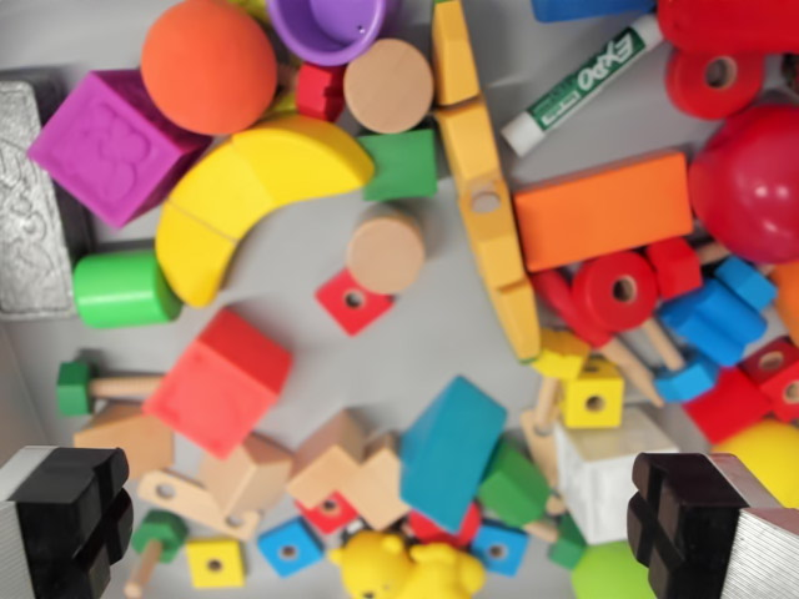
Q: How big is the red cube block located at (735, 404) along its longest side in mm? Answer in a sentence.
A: I'd guess 39 mm.
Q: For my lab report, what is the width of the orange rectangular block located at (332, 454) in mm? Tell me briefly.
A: Somewhere near 55 mm.
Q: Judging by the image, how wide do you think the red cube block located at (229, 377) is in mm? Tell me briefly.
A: Probably around 51 mm.
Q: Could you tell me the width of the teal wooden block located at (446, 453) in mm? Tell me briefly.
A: Just about 51 mm.
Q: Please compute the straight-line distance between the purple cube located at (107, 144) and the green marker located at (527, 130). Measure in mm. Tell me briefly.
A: Straight line: 197 mm.
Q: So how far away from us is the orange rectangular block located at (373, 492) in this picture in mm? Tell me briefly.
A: Looks like 409 mm.
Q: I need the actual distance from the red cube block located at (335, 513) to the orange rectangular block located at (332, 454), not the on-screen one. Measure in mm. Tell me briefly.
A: 72 mm or so.
